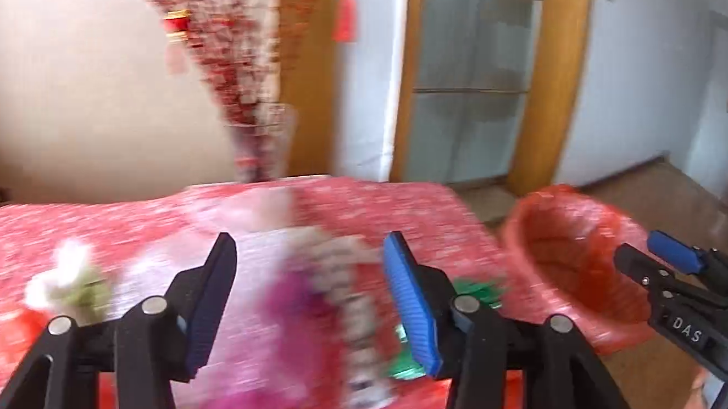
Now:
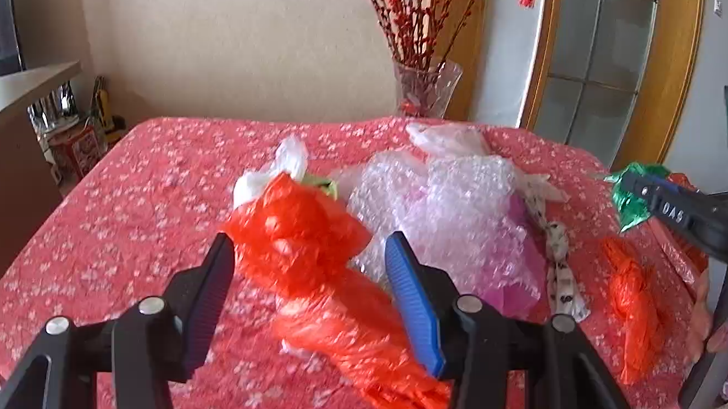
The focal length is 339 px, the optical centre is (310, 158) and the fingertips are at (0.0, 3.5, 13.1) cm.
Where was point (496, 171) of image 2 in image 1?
[266, 254]
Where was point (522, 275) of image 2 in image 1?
[269, 378]
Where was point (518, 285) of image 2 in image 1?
[261, 390]
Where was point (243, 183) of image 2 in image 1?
[35, 284]
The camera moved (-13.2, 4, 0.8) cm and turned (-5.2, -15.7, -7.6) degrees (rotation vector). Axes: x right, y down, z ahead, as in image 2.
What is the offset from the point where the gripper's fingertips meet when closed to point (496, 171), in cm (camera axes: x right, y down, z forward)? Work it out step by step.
Same point in image 1: (266, 254)
Lens distortion: too large to triangulate
Depth by eye ≈ 25.7 cm
Right of the camera ≈ 15.8 cm
Down from the camera ≈ 1.1 cm
Offset = (right, down, depth) - fingertips = (15.8, 1.1, 25.7) - (0.0, 3.5, 13.1) = (15.8, -2.4, 12.6) cm
Between the fingers? no
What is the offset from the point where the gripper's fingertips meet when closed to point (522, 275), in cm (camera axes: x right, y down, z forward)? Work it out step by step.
Same point in image 1: (269, 378)
Lens distortion: too large to triangulate
Depth by eye ≈ 18.0 cm
Right of the camera ≈ 13.8 cm
Down from the camera ≈ 7.7 cm
Offset = (right, down, depth) - fingertips = (13.8, 7.7, 18.0) - (0.0, 3.5, 13.1) = (13.8, 4.2, 4.9) cm
Between the fingers? no
